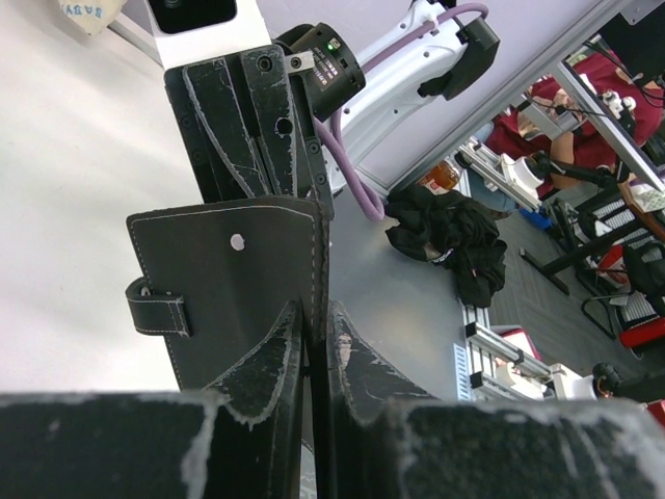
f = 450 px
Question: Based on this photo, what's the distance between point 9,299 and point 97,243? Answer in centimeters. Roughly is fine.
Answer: about 12 centimeters

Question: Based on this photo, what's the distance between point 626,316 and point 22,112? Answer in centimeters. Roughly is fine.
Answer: about 487 centimeters

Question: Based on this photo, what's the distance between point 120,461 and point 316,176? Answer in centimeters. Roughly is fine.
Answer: about 23 centimeters

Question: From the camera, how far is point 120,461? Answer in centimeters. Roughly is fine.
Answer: about 3 centimeters

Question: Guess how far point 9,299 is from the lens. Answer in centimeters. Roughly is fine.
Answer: about 45 centimeters

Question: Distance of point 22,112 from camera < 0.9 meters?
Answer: yes

